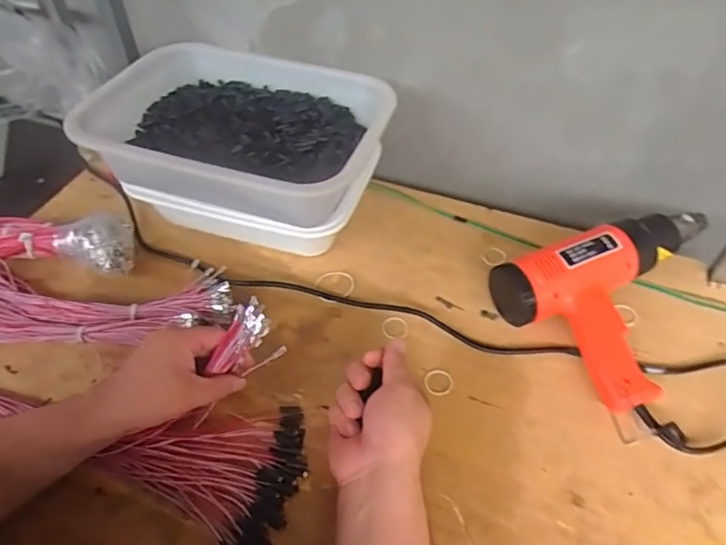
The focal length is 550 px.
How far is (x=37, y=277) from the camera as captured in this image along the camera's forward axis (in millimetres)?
680

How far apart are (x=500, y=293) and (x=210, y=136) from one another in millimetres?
385

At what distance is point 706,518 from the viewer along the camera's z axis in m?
0.472

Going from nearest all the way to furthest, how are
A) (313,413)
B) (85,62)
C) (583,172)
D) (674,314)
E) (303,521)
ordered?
(303,521)
(313,413)
(674,314)
(583,172)
(85,62)

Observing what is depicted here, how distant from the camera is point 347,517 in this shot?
420 millimetres

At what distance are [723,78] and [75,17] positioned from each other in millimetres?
893

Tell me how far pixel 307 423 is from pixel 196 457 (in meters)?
0.107

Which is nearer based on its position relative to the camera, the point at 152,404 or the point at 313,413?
the point at 152,404

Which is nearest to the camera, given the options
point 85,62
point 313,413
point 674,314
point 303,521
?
point 303,521

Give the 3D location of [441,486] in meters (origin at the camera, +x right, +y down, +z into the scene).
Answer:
(0.071, 0.192, 0.492)

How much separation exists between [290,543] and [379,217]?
404 mm

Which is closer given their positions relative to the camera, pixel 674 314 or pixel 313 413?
pixel 313 413

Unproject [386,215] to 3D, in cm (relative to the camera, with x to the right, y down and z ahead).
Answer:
(3.1, -7.5, 71.7)

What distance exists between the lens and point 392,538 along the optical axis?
0.392 meters

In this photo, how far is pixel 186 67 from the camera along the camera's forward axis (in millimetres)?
695

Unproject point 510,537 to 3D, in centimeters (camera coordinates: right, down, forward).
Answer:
(12.6, 22.7, 46.8)

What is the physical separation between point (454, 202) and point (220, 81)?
1.149ft

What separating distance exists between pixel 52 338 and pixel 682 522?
0.644m

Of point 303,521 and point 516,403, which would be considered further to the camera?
point 516,403

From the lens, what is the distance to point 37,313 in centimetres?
60.5

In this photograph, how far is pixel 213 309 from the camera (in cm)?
60.0

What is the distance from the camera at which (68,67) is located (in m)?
0.807

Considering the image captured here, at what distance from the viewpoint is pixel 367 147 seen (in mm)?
561
